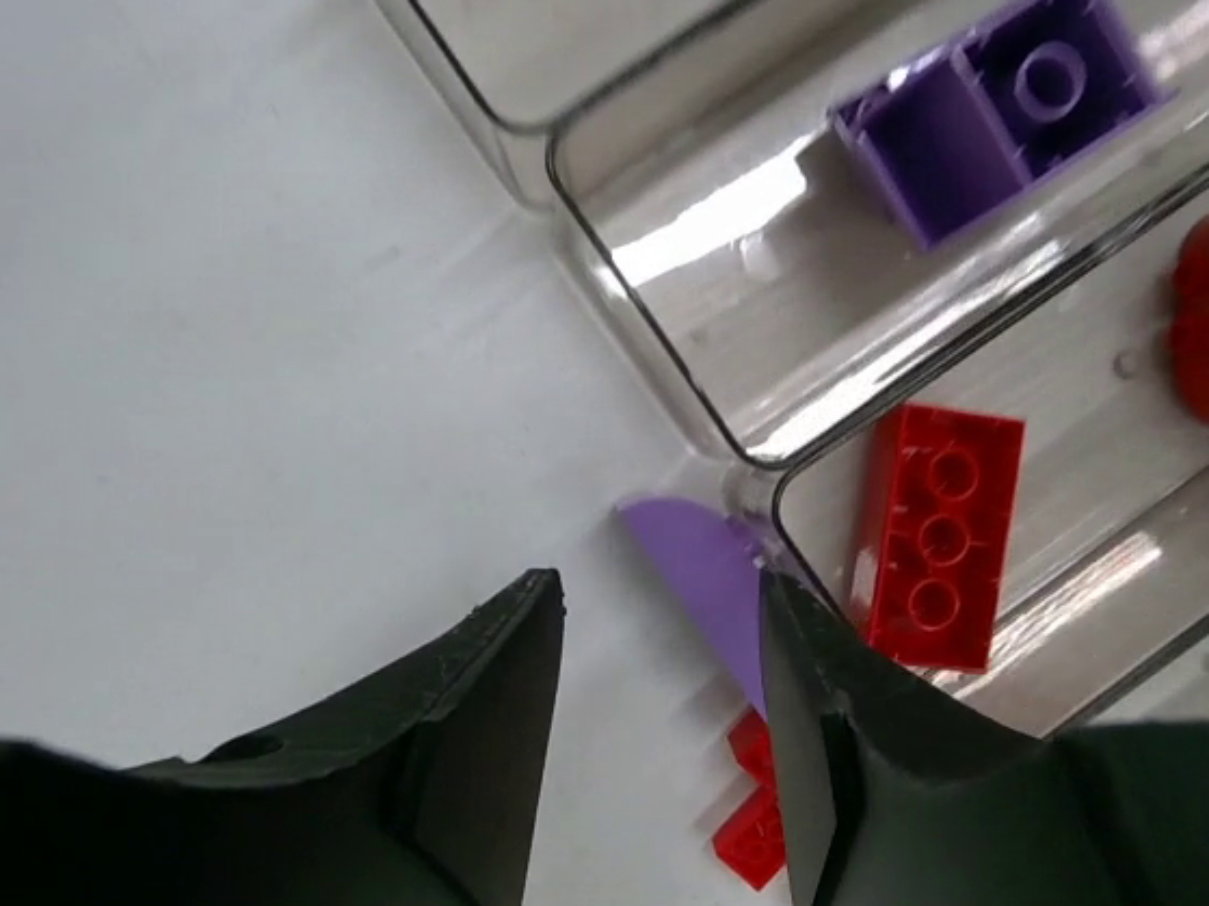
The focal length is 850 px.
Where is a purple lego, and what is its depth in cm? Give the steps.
Position in the image: (991, 111)
Opposite edges: (961, 35), (1047, 176)
Size in the image = √((1047 − 961)² + (176 − 35)²) = 165 px
True size ≈ 3.2 cm
Depth = focal length × true size ÷ size in the image = 850 × 3.2 ÷ 165 = 16.5 cm
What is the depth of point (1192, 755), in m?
0.033
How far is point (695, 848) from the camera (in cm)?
23.3
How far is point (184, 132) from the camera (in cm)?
20.6
